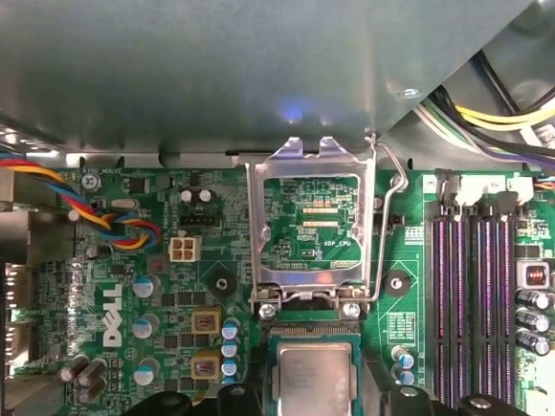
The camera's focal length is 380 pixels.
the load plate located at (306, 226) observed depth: 16.4 cm
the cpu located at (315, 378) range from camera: 15.5 cm
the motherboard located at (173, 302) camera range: 16.1 cm
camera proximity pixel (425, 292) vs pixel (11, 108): pixel (11, 108)
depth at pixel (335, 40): 7.2 cm
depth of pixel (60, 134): 14.2 cm
